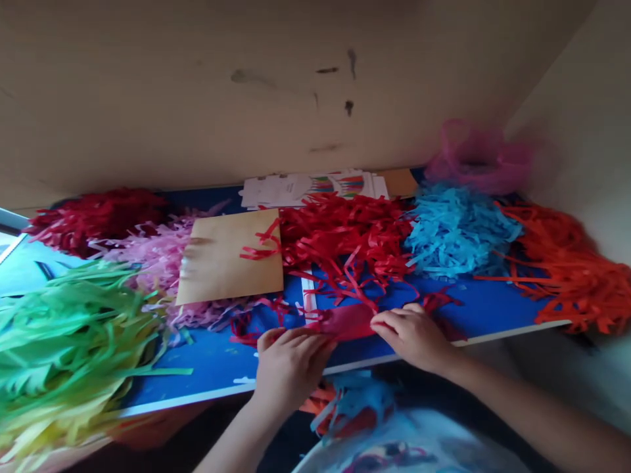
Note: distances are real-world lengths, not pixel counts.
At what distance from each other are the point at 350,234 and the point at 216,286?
267mm

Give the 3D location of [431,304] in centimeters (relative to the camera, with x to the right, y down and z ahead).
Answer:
(20.3, 16.1, 33.4)

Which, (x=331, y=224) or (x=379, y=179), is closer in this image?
(x=331, y=224)

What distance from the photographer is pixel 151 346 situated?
38.1 cm

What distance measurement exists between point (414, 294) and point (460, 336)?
10.7cm

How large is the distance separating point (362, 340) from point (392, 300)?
0.412 ft

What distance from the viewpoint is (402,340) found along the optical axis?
272 millimetres

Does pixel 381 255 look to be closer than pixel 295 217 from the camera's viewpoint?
Yes

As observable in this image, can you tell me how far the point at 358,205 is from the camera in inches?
17.03

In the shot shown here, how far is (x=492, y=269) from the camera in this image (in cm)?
35.1

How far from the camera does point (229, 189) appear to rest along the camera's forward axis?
615 millimetres

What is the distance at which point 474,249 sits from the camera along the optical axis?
1.066 ft

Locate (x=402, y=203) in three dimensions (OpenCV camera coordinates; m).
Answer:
(0.200, -0.101, 0.448)

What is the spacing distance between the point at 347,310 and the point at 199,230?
1.175ft

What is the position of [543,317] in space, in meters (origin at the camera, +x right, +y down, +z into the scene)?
(0.398, 0.190, 0.293)

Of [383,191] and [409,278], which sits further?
[383,191]

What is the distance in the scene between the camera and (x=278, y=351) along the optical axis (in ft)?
0.951

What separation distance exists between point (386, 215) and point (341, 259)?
0.161m

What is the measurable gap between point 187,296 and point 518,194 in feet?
2.581

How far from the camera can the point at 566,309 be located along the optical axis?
290 millimetres

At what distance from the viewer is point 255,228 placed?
17.73 inches
